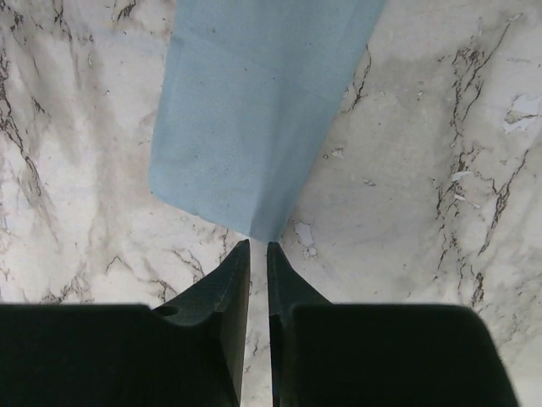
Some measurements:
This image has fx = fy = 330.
What distance separates the surface at (171, 153) from the camera? A rough figure will do. Tell me briefly. Somewhere near 0.15 m.
Depth of the surface at (455, 271) from the viewer? A rough figure will do. Tell me briefly. 0.15 m.
Distance of the surface at (455, 271) relative to the surface at (436, 219)? A rough figure will do. Tell me briefly. Approximately 0.03 m.
How far is the surface at (436, 219) from where the picture was taken? A rough figure will do. Tell me briefly. It's about 0.14 m away.
Which is closest to the camera between the surface at (526, 94) and the surface at (509, 274)? Tell me briefly. I'd say the surface at (526, 94).
distance the surface at (526, 94) and the surface at (509, 274)
A rough figure will do. Tell me briefly. Around 0.08 m.
Find the distance between the surface at (525, 255) and the camera. A rough figure will do. Tell me briefly. It's about 0.14 m away.
Distance of the surface at (395, 204) from camera < 0.08 m? No
